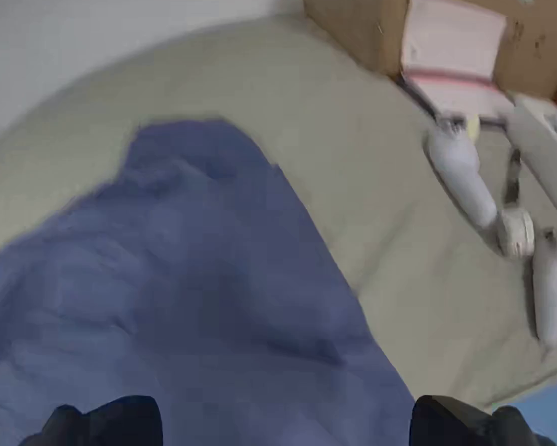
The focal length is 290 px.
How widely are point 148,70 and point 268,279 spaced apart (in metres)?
0.681

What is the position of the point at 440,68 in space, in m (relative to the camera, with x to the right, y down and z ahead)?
(0.293, -0.303, 0.436)

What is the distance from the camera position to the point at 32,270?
28.1 cm

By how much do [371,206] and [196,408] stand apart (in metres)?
0.245

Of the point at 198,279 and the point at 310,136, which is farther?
the point at 310,136

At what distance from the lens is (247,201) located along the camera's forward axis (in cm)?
29.5

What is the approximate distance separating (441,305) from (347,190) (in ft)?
0.488

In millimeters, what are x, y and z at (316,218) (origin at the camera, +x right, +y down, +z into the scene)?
(37, -5, 278)

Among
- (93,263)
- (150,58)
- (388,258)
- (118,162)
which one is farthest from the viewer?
(150,58)

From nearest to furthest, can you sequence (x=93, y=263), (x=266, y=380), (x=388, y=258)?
(x=266, y=380) < (x=388, y=258) < (x=93, y=263)

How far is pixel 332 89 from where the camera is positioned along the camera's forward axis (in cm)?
42.9

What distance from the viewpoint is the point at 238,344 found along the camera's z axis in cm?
21.2

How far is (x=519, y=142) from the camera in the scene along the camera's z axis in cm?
31.0

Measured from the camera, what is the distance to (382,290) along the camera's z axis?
0.226 metres

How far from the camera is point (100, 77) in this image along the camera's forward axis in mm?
735

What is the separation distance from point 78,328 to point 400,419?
30.7 cm

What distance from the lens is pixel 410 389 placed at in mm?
173

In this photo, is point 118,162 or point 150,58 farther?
point 150,58

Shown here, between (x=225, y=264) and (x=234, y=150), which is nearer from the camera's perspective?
(x=225, y=264)

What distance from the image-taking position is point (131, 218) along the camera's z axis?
0.980ft

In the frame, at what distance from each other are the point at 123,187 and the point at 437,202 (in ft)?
1.226

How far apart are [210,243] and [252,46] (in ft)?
1.826

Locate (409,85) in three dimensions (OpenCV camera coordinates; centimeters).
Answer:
(21.9, -24.5, 42.8)
